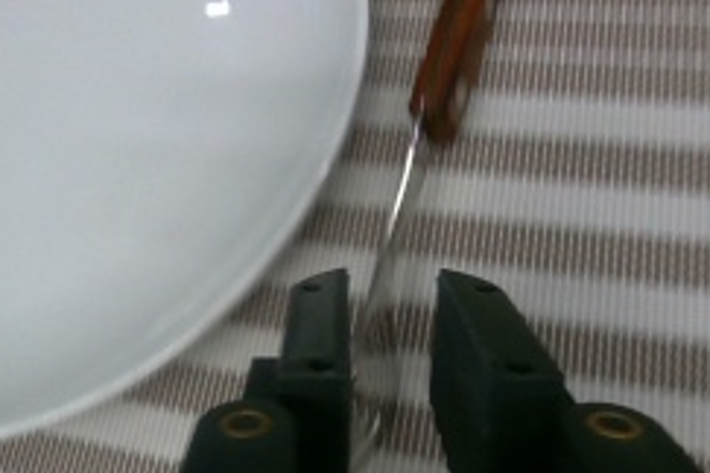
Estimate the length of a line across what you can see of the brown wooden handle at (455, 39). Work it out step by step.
Real size ≈ 1.4 cm
Edges: (432, 32), (482, 48)
Apparent size = √((482 - 432)² + (48 - 32)²) = 52 px
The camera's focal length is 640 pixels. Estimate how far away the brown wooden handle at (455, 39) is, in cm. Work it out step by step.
Depth = focal length · real size / apparent size = 640 · 1.4 / 52 = 17.2 cm
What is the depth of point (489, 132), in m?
0.16
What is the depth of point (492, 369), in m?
0.08
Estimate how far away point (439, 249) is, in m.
0.15
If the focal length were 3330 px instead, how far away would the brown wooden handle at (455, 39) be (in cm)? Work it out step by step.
Depth = focal length · real size / apparent size = 3330 · 1.4 / 52 = 89.7 cm
